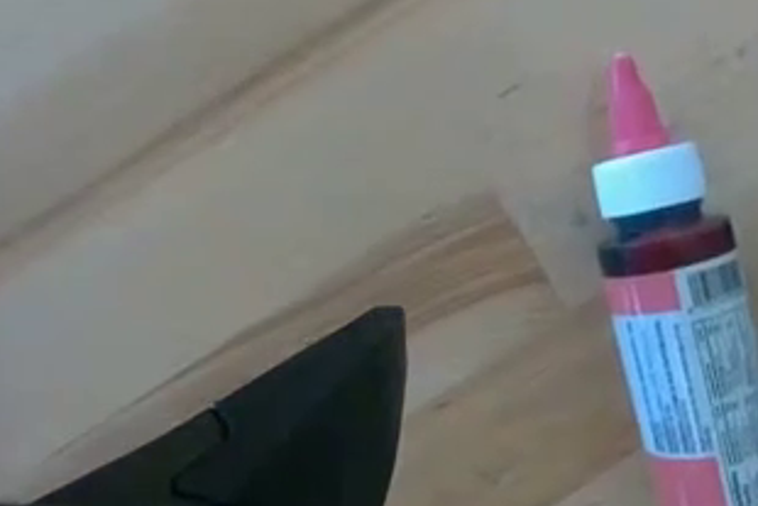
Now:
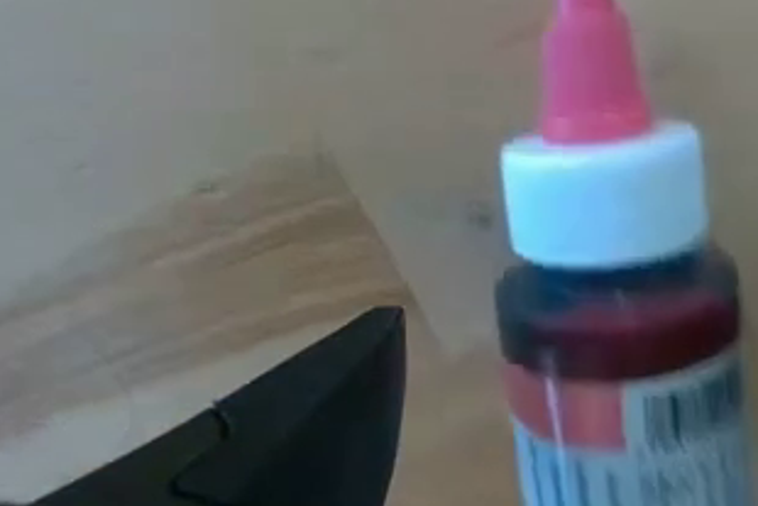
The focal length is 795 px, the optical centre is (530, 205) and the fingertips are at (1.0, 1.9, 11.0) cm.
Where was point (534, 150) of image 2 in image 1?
[609, 161]
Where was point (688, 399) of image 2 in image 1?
[711, 275]
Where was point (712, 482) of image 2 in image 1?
[733, 326]
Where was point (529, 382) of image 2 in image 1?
[619, 286]
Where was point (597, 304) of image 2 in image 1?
[653, 231]
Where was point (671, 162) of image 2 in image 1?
[682, 155]
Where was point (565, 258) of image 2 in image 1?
[632, 210]
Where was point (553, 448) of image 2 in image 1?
[639, 319]
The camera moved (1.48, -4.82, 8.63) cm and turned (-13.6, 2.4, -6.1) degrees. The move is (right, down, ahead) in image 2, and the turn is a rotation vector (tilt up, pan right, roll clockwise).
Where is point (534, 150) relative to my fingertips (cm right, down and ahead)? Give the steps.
In image 1: (609, 161)
Lens distortion: small
With the camera's turn undone = (609, 161) rotated by (13.6, -2.4, 6.1) degrees = (593, -26)
Parallax in y = -26 - 150 = -176 px
Pixels from centre = -26 - 205 = -231 px
Depth = (focal length * move down - pixels from centre * move ahead) / parallax = (795 * (-4.82) - (-231) * 8.63) / (-176) = (-3831.9 - (-1993.53)) / (-176) = -1838.37 / (-176) = 10.4 cm
Right of the camera = (x - centre x) * depth / focal length = (534 - 530) * 10.4 / 795 = 0.1 cm
Down from the camera = (y - centre y) * depth / focal length = (150 - 205) * 10.4 / 795 = -0.7 cm
Offset = (right, down, depth) - fingertips = (0.1, -0.7, 10.4) - (1.0, 1.9, 11.0) = (-0.9, -2.6, -0.6) cm
If I closed now, would that point be between the fingertips? no
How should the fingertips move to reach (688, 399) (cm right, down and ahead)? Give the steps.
In image 1: (711, 275)
Lens distortion: small
With the camera's turn undone = (711, 275) rotated by (13.6, -2.4, 6.1) degrees = (679, 103)
Parallax in y = 103 - 399 = -296 px
Pixels from centre = 103 - 205 = -102 px
Depth = (focal length * move down - pixels from centre * move ahead) / parallax = (795 * (-4.82) - (-102) * 8.63) / (-296) = (-3831.9 - (-880.26)) / (-296) = -2951.64 / (-296) = 10.0 cm
Right of the camera = (x - centre x) * depth / focal length = (688 - 530) * 10.0 / 795 = 2.0 cm
Down from the camera = (y - centre y) * depth / focal length = (399 - 205) * 10.0 / 795 = 2.4 cm
Offset = (right, down, depth) - fingertips = (2.0, 2.4, 10.0) - (1.0, 1.9, 11.0) = (1.0, 0.5, -1.0) cm
If I closed now, would that point be between the fingertips? yes
